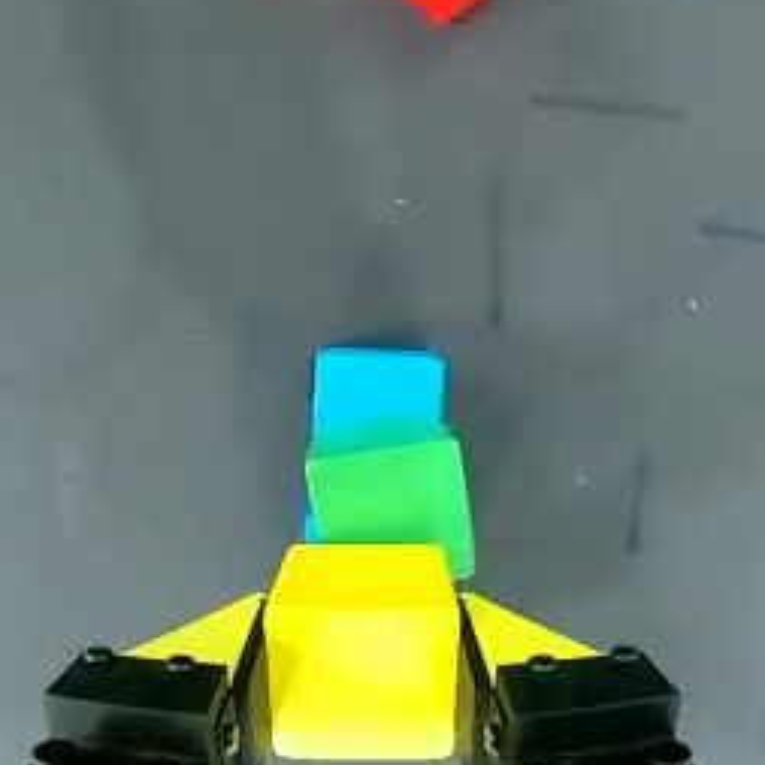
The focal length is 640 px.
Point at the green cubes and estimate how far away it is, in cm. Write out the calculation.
Pixel: (388, 494)
Edge pixels: (309, 498), (467, 498)
Size in pixels = 467 − 309 = 158 px
Actual size ≈ 3.0 cm
Distance = focal length × actual size ÷ size in pixels = 640 × 3.0 ÷ 158 = 12.2 cm
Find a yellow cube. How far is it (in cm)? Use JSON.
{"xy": [361, 642], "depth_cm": 8.7}
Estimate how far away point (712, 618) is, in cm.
18.9
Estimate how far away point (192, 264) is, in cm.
17.2
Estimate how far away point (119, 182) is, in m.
0.169
